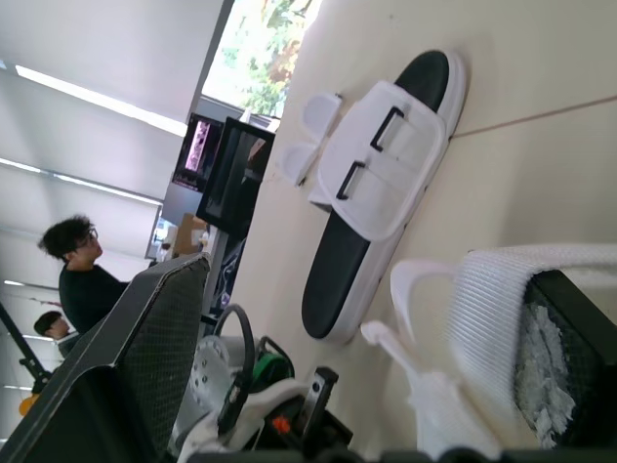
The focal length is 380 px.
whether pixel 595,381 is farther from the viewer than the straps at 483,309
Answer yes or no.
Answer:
No
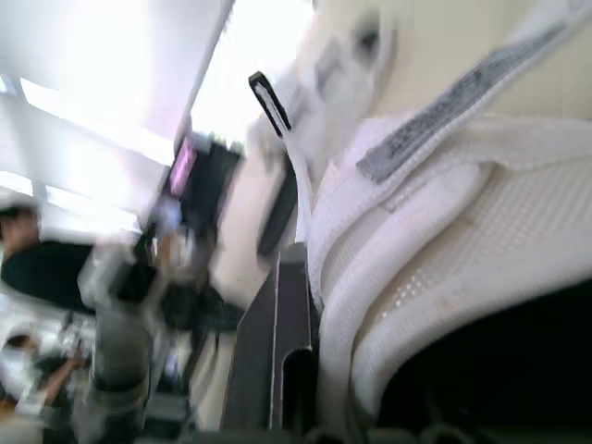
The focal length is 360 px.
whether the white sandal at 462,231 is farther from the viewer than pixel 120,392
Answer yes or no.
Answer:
No
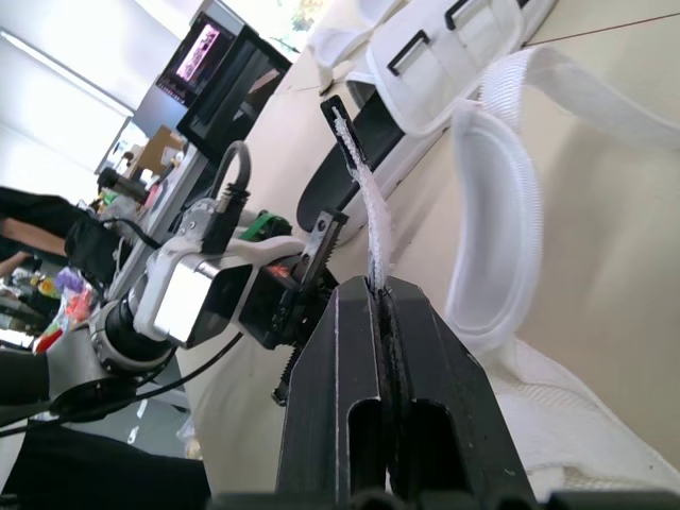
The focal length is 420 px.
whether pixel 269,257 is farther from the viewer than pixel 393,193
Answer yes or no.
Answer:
No
